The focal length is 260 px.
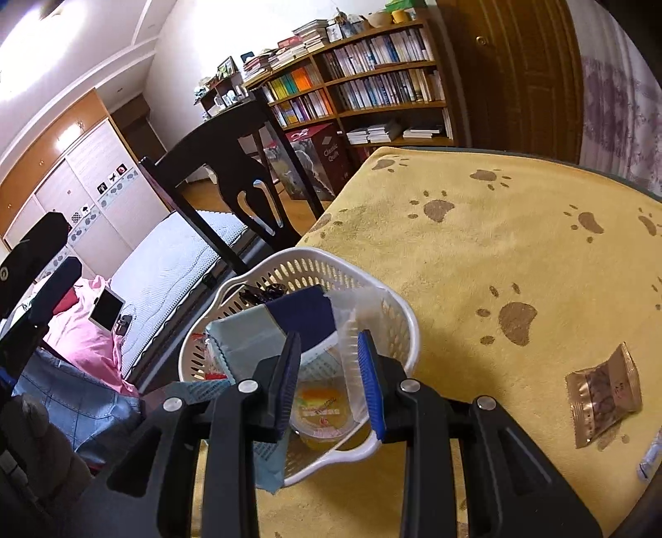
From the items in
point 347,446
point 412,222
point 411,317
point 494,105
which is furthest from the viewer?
point 494,105

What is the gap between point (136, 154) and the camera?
11.916 feet

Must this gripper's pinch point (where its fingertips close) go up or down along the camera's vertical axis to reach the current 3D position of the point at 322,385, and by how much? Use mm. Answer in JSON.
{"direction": "down", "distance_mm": 39}

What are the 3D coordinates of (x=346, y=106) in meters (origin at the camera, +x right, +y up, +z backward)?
(0.125, 1.188, -1.548)

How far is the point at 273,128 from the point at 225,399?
77.5cm

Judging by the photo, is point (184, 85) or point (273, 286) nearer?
point (273, 286)

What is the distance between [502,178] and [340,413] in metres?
0.37

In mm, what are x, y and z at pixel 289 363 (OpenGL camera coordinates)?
(-16, -35, -94)

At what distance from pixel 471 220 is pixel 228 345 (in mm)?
282

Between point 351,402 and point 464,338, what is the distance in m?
0.11

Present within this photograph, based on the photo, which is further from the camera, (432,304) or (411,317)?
(432,304)

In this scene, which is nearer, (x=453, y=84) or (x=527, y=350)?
(x=527, y=350)

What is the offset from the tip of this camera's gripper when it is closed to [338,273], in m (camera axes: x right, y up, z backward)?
(0.006, 0.036, -0.080)

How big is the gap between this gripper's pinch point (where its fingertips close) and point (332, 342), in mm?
35

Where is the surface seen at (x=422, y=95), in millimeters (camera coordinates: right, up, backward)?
(551, 1050, -1167)

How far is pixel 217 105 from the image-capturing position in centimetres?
228.5

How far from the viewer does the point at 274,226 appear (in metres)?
0.76

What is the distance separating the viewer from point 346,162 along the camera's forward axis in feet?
5.99

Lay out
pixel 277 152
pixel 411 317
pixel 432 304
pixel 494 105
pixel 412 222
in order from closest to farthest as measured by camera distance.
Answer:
pixel 411 317 → pixel 432 304 → pixel 412 222 → pixel 494 105 → pixel 277 152

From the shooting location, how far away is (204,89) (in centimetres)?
214.8

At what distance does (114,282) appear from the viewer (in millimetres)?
1711

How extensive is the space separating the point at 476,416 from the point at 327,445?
96 mm

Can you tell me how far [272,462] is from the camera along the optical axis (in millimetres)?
112

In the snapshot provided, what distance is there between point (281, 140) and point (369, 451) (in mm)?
788

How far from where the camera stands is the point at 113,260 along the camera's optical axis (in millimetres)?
2756

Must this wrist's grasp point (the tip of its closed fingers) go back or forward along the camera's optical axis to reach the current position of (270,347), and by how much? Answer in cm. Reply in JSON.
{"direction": "forward", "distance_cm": 3.7}

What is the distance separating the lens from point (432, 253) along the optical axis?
0.26 meters
